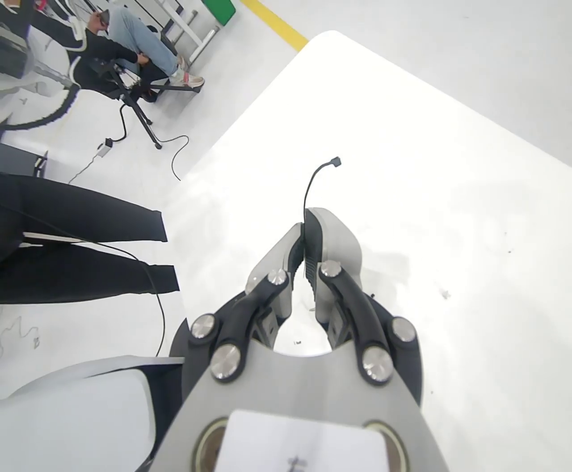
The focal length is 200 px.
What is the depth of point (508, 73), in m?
0.852
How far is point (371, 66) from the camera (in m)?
0.346
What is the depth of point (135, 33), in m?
1.553
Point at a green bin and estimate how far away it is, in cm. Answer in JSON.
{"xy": [221, 15], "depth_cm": 184.1}
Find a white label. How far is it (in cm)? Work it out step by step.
Location: (259, 441)
Endpoints: (223, 440), (384, 440)
Size in pixels = 384 - 223 = 161 px
Real size ≈ 3.6 cm
Depth = focal length · real size / size in pixels = 200 · 3.6 / 161 = 4.5 cm
